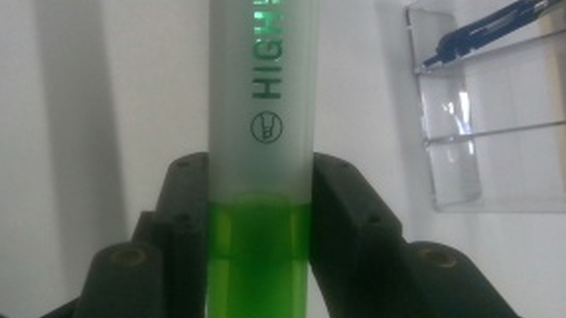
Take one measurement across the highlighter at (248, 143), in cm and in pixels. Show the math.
Physical size ≈ 1.9 cm
Opposite edges: (210, 143), (312, 144)
Size in the image = sqrt((312 - 210)^2 + (144 - 143)^2) = 102 px
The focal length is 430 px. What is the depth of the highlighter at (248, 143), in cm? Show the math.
Depth = focal length * physical size / size in the image = 430 * 1.9 / 102 = 8.0 cm
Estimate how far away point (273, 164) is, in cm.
7.8
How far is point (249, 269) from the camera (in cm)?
7.9
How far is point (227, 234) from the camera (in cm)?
7.9
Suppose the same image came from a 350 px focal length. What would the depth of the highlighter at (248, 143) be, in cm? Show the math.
Depth = focal length * physical size / size in the image = 350 * 1.9 / 102 = 6.5 cm
